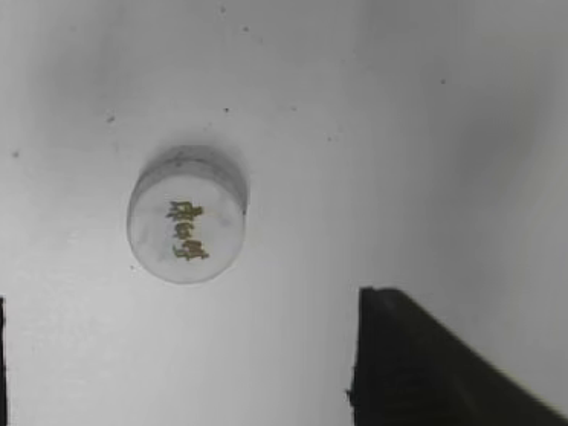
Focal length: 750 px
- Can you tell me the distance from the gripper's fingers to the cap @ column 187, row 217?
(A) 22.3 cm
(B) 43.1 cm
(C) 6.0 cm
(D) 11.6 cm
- C
